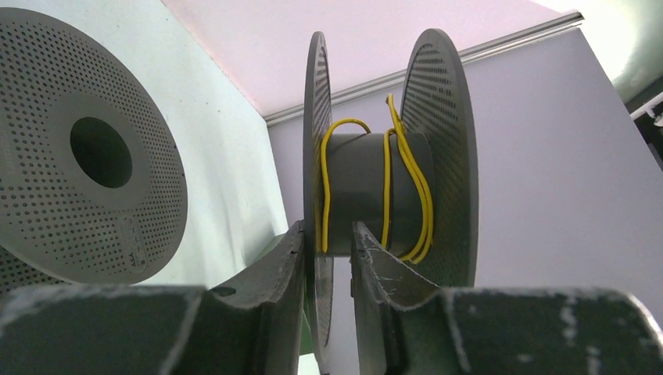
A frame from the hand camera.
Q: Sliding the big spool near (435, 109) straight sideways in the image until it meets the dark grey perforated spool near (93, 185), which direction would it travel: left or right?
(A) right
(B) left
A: B
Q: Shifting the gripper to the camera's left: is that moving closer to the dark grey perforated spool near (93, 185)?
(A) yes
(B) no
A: A
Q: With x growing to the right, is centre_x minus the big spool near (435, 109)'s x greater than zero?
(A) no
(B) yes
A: A
